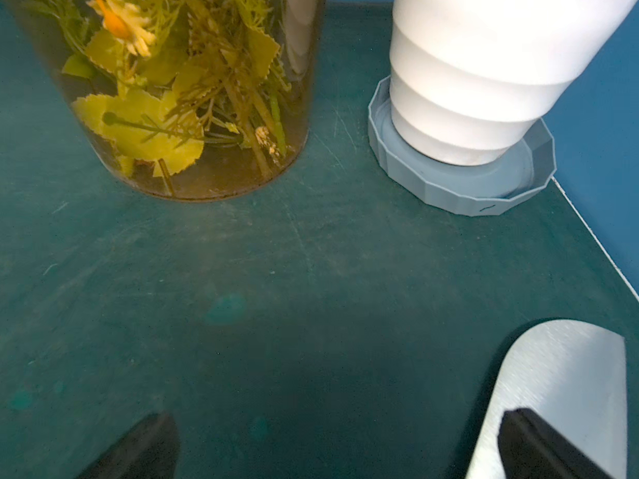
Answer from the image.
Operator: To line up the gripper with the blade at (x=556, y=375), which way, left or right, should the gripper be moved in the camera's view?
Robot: Right.
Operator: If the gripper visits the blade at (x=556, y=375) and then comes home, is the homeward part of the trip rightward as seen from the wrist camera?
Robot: No.
